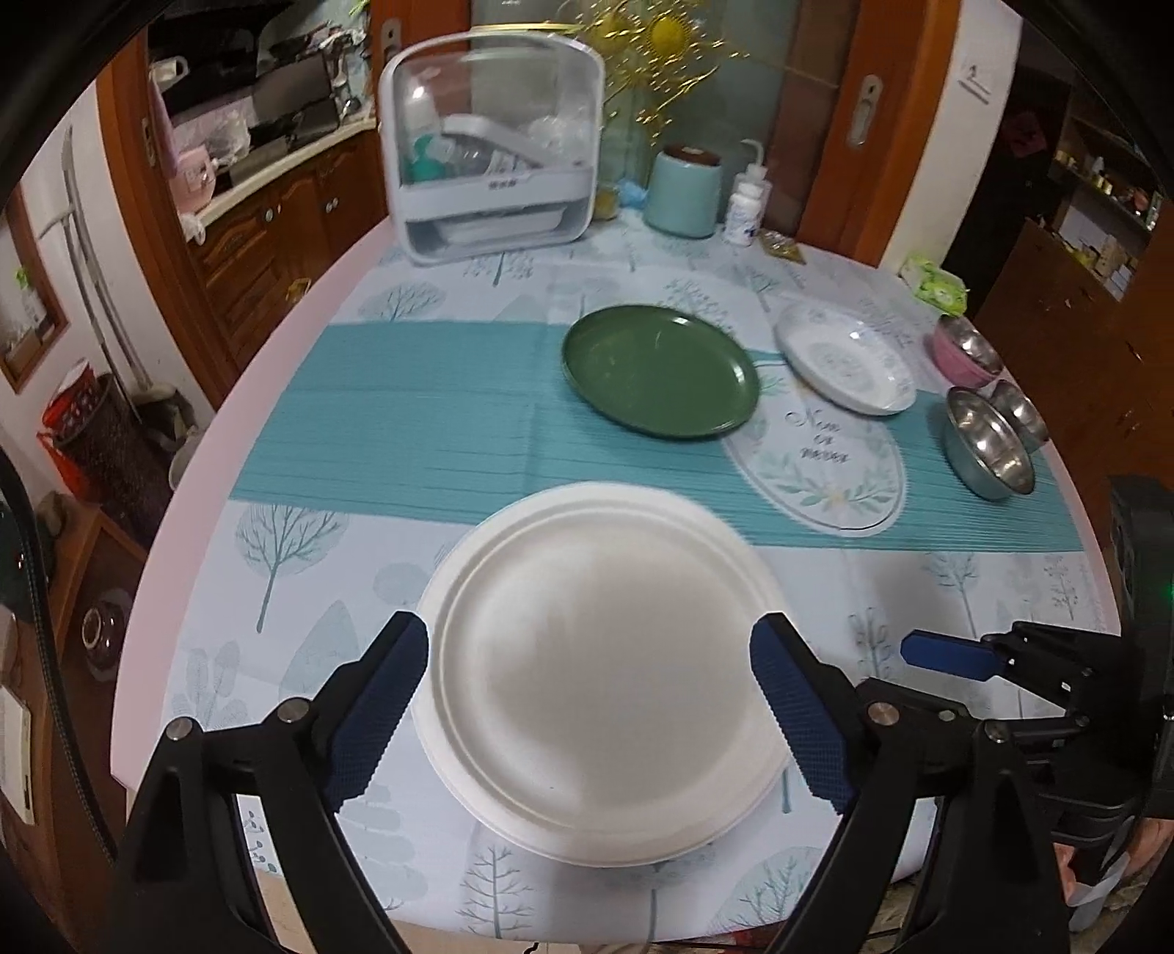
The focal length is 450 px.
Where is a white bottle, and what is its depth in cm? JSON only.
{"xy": [749, 210], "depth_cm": 54.5}
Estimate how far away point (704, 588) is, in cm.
27.9
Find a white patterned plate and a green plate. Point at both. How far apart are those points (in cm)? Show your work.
White patterned plate: pixel (844, 360), depth ≈ 43.8 cm
Green plate: pixel (661, 371), depth ≈ 38.8 cm
Gap across the image ≈ 23.4 cm
Depth gap = 43.8 - 38.8 = 5.0 cm
Total distance = √(gap across the image² + depth gap²) = √(23.4² + 5.0²) = 23.9 cm
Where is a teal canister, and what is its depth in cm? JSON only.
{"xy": [683, 191], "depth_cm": 52.4}
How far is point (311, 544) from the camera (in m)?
0.272
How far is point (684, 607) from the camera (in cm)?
27.0
